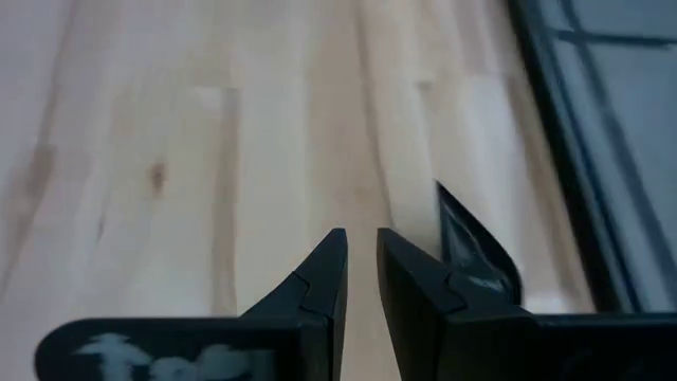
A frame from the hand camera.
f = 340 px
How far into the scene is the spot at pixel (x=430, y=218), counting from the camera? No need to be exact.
226mm

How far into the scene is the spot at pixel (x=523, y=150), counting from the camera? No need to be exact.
256mm

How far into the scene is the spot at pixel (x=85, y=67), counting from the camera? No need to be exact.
229mm

